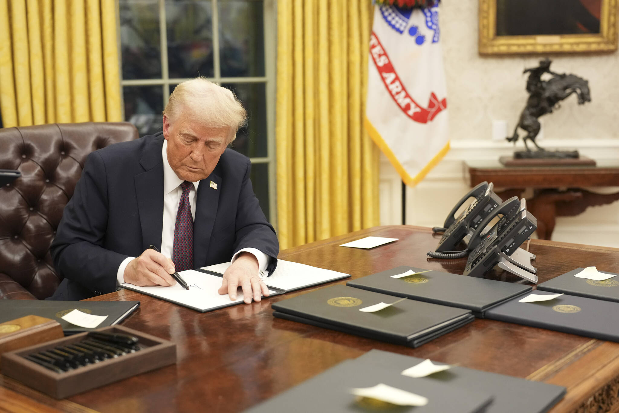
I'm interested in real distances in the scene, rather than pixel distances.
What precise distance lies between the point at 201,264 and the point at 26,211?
82 cm

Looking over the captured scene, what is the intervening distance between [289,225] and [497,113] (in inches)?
67.3

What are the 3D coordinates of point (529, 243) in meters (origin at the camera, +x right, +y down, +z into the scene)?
(0.78, 0.13, 2.22)

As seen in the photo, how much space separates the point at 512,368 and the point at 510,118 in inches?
145

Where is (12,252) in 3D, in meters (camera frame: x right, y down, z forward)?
(-1.16, 0.18, 2.45)

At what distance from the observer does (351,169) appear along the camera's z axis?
4453 mm

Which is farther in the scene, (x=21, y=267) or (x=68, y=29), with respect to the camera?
(x=68, y=29)

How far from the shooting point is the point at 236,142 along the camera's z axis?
4574 millimetres

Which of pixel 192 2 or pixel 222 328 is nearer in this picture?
pixel 222 328

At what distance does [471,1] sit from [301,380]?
3947 mm

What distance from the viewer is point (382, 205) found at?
4.67 metres

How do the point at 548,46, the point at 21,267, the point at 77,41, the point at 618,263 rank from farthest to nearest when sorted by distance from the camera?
the point at 548,46 > the point at 77,41 > the point at 21,267 > the point at 618,263

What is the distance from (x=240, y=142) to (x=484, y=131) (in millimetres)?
1777

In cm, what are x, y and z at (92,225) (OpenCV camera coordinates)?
(-74, 6, 214)

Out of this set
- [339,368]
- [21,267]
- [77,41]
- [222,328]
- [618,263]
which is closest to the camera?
[339,368]

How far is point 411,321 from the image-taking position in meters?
1.31

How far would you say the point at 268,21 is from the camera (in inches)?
174

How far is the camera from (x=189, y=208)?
219 cm

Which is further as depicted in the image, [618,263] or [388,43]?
[388,43]

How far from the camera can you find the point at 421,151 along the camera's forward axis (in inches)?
173

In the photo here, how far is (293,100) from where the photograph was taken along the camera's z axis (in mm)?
4324

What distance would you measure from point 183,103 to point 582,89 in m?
2.98

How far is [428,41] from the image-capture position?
4273mm
